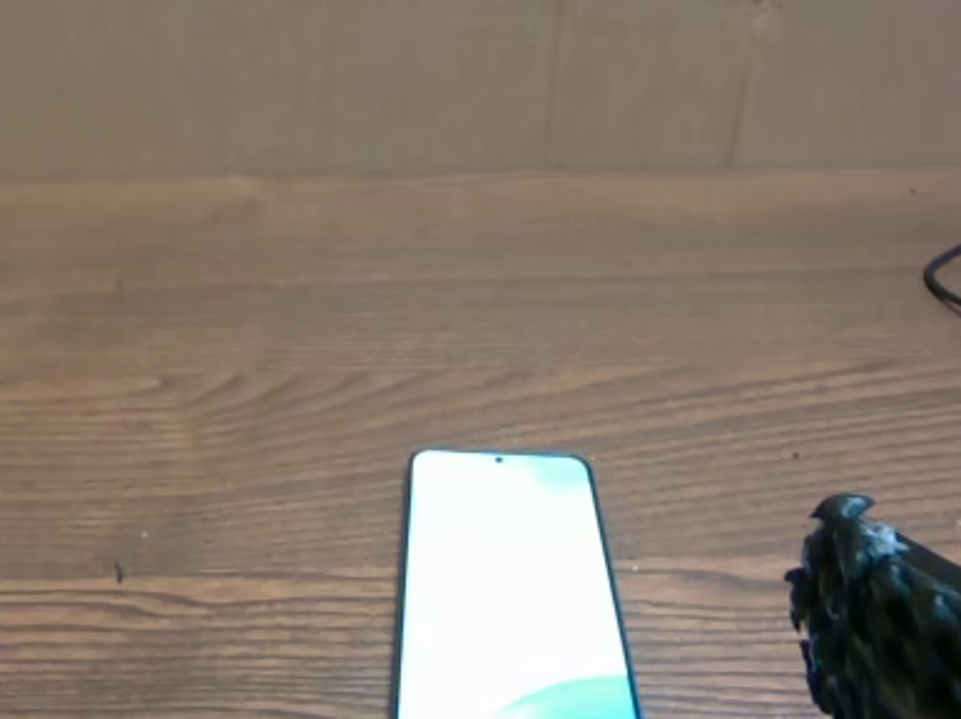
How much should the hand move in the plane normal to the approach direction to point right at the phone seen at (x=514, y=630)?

Shift 5.1 centimeters right and 15.3 centimeters down.

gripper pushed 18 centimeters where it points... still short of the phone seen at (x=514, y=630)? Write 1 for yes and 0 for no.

0

